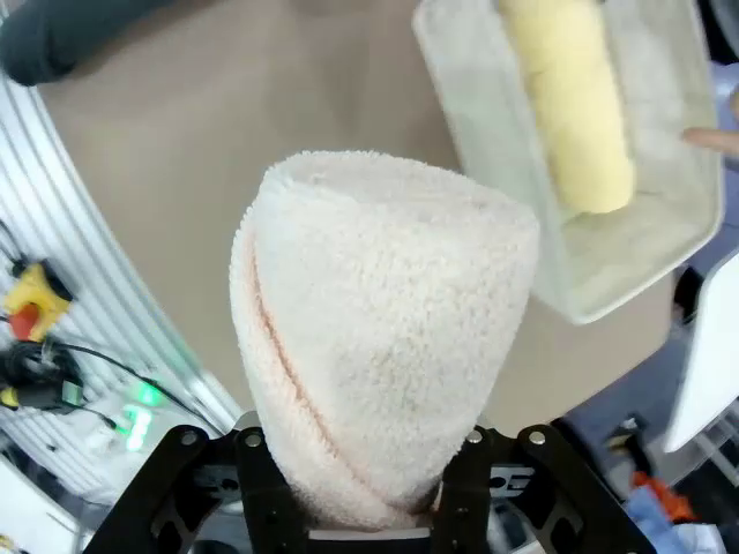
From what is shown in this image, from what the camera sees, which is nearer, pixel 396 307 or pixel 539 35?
pixel 396 307

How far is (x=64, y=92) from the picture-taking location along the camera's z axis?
0.851 ft

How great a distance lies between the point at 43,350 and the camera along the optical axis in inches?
18.61

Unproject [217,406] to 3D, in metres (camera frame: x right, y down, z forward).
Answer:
(-0.229, 0.182, 0.583)

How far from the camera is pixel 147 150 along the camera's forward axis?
30.2cm

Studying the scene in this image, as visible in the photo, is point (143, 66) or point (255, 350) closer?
point (255, 350)

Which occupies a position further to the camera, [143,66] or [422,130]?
[422,130]

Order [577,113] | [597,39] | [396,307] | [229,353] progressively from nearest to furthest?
[396,307], [597,39], [577,113], [229,353]

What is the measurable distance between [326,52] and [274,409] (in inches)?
11.68

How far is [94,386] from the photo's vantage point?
20.84 inches

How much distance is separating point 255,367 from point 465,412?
2.05 inches

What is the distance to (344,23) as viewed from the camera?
0.291 metres

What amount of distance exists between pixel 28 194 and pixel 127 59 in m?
0.286

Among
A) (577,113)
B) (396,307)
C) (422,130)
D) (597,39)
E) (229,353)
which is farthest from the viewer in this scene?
(229,353)

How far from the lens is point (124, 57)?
26.2cm

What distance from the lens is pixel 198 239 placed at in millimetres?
344

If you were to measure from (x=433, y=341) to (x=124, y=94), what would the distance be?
1.091 feet

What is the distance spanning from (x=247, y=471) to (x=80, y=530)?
88.9 cm

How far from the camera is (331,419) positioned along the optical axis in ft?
0.312

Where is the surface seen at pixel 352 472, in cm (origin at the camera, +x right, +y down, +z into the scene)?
(-0.4, 4.7, 9.8)

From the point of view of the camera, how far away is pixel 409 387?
3.50 inches

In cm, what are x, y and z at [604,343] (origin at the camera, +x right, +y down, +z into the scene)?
(32.2, 8.0, 51.2)

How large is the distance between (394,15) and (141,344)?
0.509 meters
